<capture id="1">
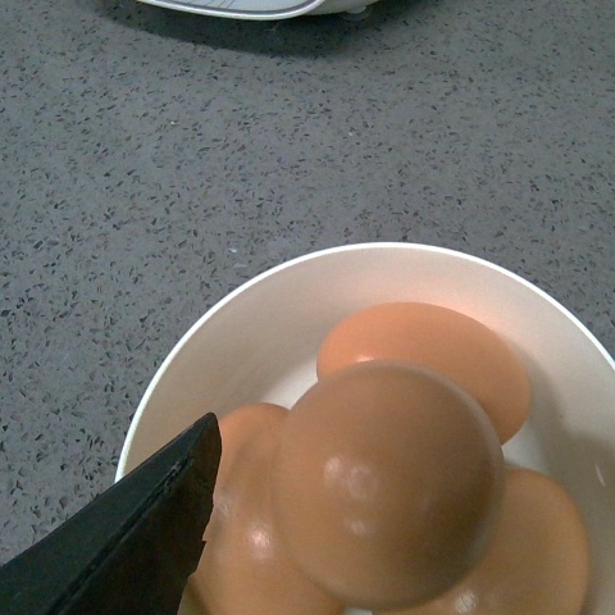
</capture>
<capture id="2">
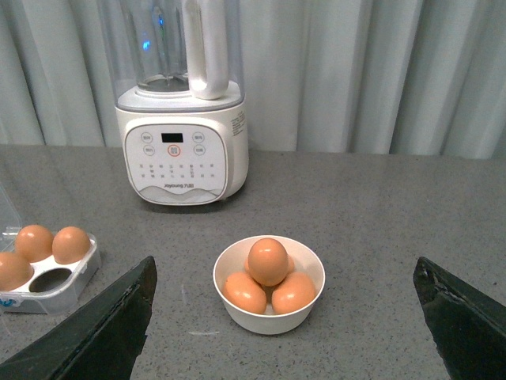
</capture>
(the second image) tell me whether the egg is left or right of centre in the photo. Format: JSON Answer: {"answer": "left"}
